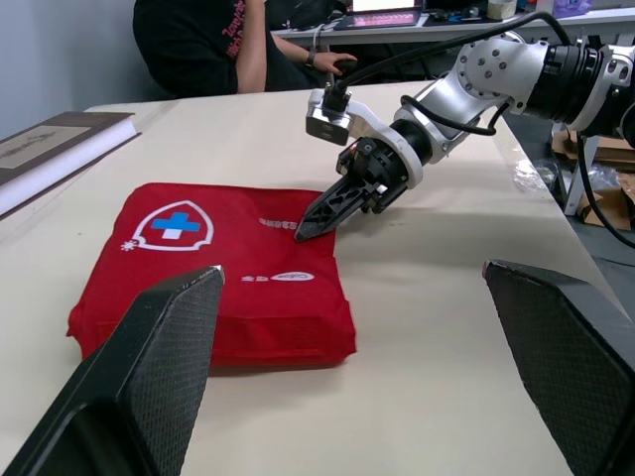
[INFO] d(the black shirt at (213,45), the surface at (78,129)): 384 millimetres
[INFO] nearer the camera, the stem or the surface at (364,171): no stem in view
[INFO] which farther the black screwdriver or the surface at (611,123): black screwdriver not found
